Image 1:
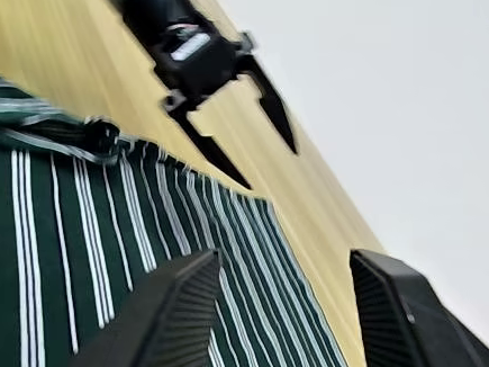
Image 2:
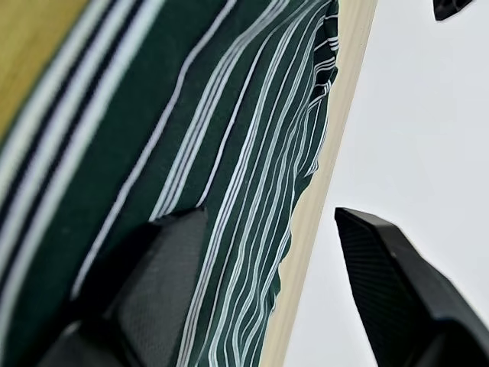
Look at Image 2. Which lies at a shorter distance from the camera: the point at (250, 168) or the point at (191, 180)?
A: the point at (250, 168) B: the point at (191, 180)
B
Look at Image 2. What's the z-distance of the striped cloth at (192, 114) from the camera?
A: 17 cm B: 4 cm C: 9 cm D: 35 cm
C
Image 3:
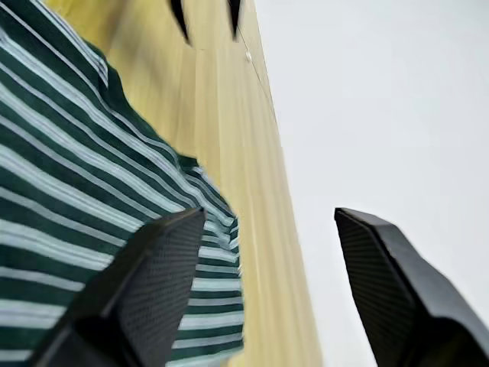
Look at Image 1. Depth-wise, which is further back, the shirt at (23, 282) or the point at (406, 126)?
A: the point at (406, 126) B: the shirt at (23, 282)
A
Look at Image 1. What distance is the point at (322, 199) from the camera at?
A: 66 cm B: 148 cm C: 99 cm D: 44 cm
A
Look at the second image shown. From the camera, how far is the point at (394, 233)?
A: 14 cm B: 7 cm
B
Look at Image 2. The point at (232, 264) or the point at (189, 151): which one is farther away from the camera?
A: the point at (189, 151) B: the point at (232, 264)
B
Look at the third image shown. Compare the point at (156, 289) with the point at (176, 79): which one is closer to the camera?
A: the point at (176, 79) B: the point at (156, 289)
B
